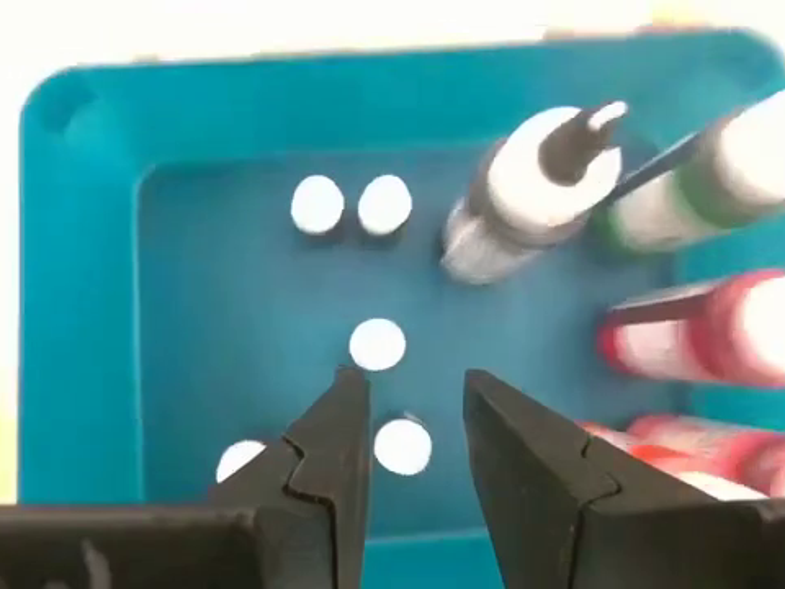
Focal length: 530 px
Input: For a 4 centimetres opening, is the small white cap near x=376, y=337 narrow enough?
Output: Yes.
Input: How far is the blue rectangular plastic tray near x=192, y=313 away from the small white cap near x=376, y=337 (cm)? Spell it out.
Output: Nine centimetres.
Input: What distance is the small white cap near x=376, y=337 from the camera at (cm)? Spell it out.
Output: Eighteen centimetres.
